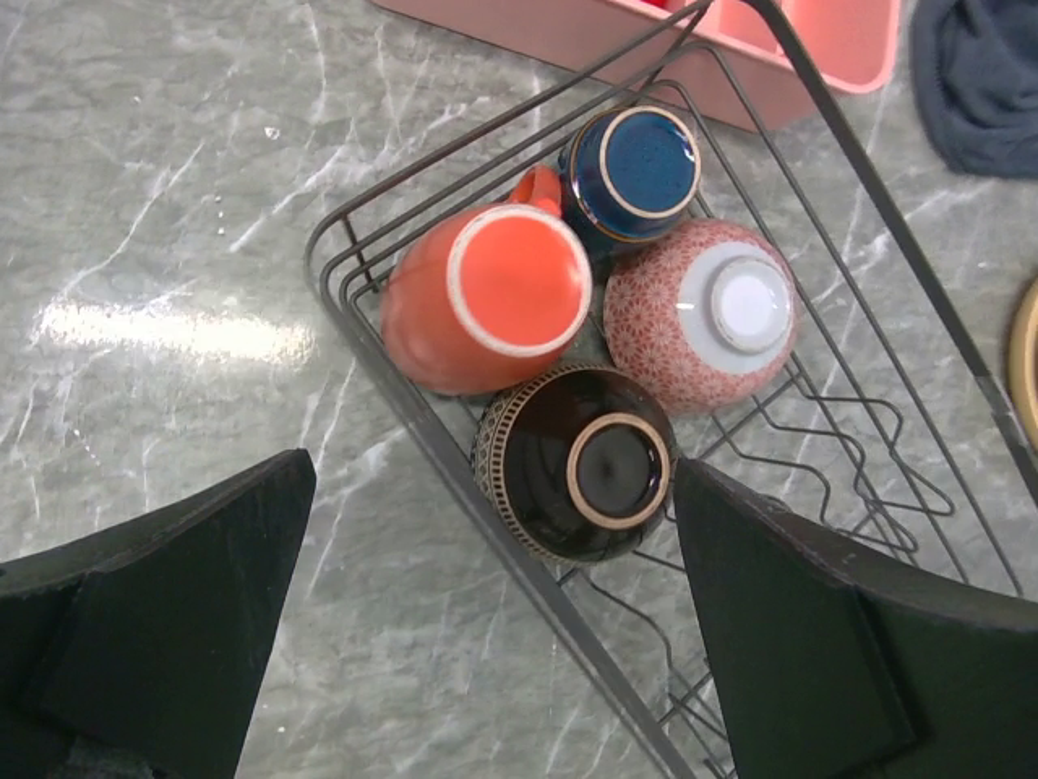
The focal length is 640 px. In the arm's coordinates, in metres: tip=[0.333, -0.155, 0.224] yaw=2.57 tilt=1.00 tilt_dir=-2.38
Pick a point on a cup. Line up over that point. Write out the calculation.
Cup: pixel (628, 166)
Spot straight below the gripper: (375, 452)
Offset right in the picture ≈ 0.091 m
Offset up in the picture ≈ 0.128 m
Picture right, in the arm's axes = (cos(yaw), sin(yaw)) = (cos(2.57), sin(2.57)) = (-0.841, 0.541)
Picture up, in the arm's axes = (-sin(yaw), cos(yaw)) = (-0.541, -0.841)
Move = offset right × picture right + offset up × picture up = 0.091 × (-0.841, 0.541) + 0.128 × (-0.541, -0.841) = (-0.146, -0.058) m
New position = tip + move = (0.333, -0.155) + (-0.146, -0.058) = (0.187, -0.213) m
Length of the move = √((-0.146)² + (-0.058)²) = 0.157 m
Lined up to begin with (within 0.02 m)? 0.157 ≥ 0.02, so no
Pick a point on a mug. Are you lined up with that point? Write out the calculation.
Mug: pixel (488, 299)
Spot straight below the gripper: (375, 452)
Offset right in the picture ≈ 0.022 m
Offset up in the picture ≈ 0.058 m
Picture right, in the arm's axes = (cos(yaw), sin(yaw)) = (cos(2.57), sin(2.57)) = (-0.841, 0.541)
Picture up, in the arm's axes = (-sin(yaw), cos(yaw)) = (-0.541, -0.841)
Move = offset right × picture right + offset up × picture up = 0.022 × (-0.841, 0.541) + 0.058 × (-0.541, -0.841) = (-0.050, -0.037) m
New position = tip + move = (0.333, -0.155) + (-0.050, -0.037) = (0.283, -0.192) m
Length of the move = √((-0.050)² + (-0.037)²) = 0.062 m
Lined up (within 0.02 m)? 0.062 ≥ 0.02, so no
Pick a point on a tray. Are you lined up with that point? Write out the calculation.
Tray: pixel (845, 438)
Spot straight below the gripper: (375, 452)
Offset right in the picture ≈ 0.321 m
Offset up in the picture ≈ 0.011 m
Picture right, in the arm's axes = (cos(yaw), sin(yaw)) = (cos(2.57), sin(2.57)) = (-0.841, 0.541)
Picture up, in the arm's axes = (-sin(yaw), cos(yaw)) = (-0.541, -0.841)
Move = offset right × picture right + offset up × picture up = 0.321 × (-0.841, 0.541) + 0.011 × (-0.541, -0.841) = (-0.276, 0.164) m
New position = tip + move = (0.333, -0.155) + (-0.276, 0.164) = (0.057, 0.009) m
Length of the move = √((-0.276)² + 0.164²) = 0.321 m
Lined up (within 0.02 m)? 0.321 ≥ 0.02, so no
